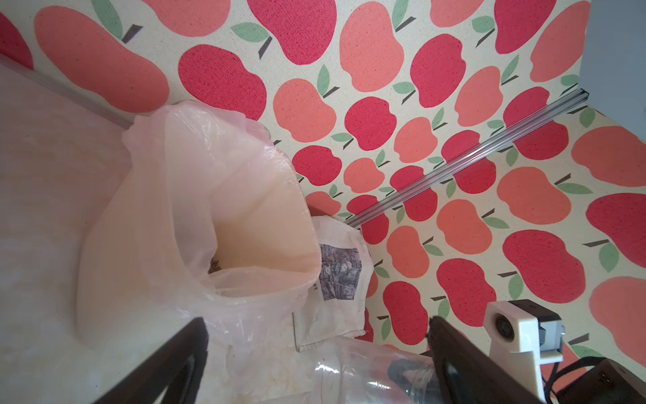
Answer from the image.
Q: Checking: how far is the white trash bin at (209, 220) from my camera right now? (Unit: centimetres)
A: It's roughly 19.9 centimeters from the lens.
